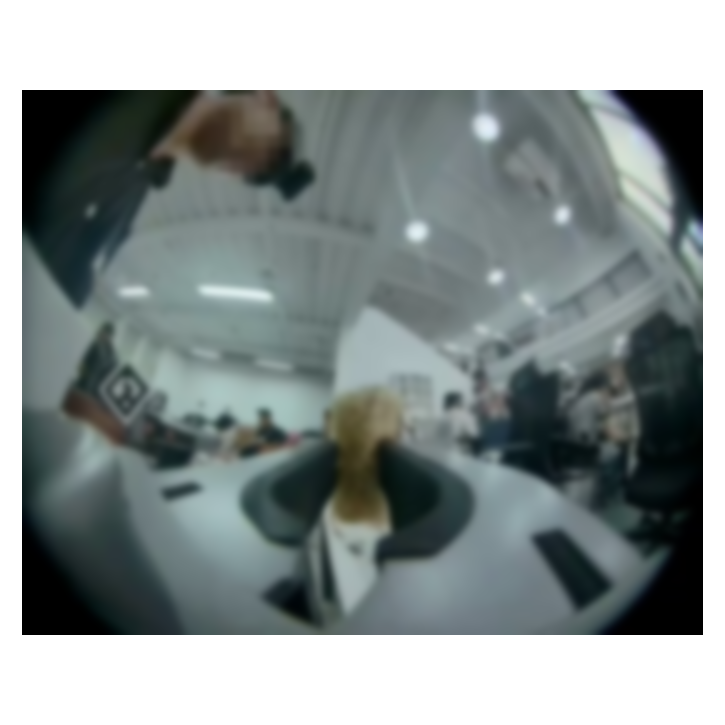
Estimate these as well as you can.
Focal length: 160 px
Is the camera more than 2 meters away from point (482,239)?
Yes.
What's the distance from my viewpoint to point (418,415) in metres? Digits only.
3.19
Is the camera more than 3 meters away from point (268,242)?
No.
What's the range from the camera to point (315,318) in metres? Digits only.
2.89
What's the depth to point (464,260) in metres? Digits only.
4.53
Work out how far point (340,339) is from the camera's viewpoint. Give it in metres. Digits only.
2.65
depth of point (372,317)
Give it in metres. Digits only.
3.96
